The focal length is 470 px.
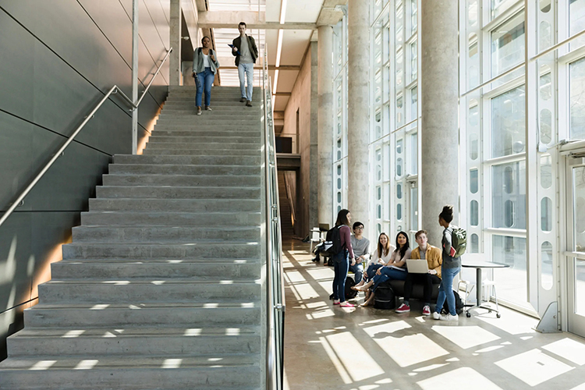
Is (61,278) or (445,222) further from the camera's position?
(445,222)

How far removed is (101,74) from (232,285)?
3.31 m

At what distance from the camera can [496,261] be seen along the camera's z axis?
7562 mm

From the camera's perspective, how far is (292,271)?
37.4ft

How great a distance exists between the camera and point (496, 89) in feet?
24.7

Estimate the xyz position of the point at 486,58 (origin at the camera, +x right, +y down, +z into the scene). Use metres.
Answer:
(3.25, -2.29, 7.89)

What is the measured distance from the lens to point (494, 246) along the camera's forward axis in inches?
303

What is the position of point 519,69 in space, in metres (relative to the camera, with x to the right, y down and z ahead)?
(3.26, -1.81, 6.77)

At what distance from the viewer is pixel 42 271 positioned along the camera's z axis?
4.28 m

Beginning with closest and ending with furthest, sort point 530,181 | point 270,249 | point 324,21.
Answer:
point 270,249 → point 530,181 → point 324,21

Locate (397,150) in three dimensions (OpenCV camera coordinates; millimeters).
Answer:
(2628, -1104, 11812)

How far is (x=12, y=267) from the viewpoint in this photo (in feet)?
12.2

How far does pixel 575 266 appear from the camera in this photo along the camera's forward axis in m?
5.70

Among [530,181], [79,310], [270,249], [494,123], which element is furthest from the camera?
[494,123]

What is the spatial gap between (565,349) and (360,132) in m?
7.97

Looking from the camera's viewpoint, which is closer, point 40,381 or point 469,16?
point 40,381

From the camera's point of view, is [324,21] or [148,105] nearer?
[148,105]

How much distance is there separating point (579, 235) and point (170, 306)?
4815 millimetres

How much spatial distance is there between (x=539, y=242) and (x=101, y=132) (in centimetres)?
568

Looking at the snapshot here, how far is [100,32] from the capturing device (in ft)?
18.8

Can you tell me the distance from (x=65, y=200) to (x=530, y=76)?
5767 millimetres

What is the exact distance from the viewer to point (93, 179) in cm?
567

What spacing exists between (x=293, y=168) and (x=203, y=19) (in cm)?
879
